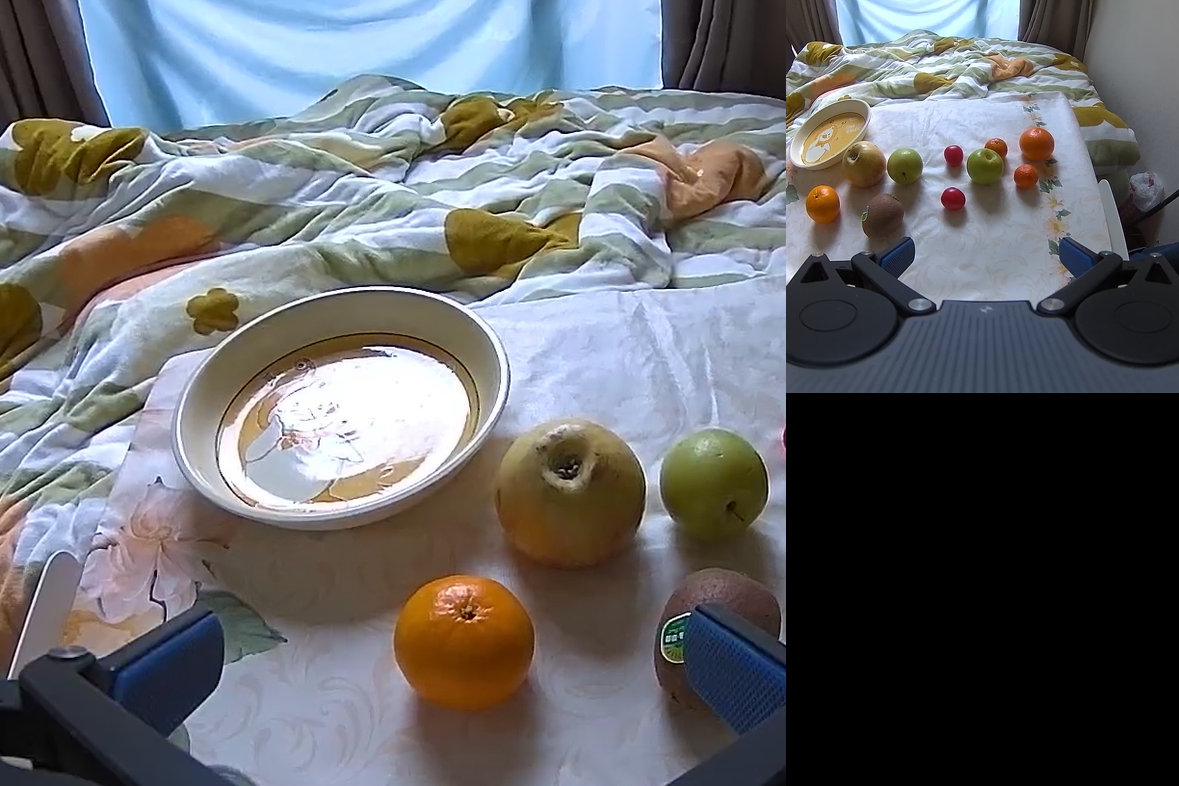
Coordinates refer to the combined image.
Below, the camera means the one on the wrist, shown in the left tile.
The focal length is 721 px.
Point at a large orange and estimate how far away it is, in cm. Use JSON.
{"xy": [465, 642], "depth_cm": 27.0}
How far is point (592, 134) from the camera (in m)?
1.042
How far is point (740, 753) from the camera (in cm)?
7.2
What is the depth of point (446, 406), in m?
0.416
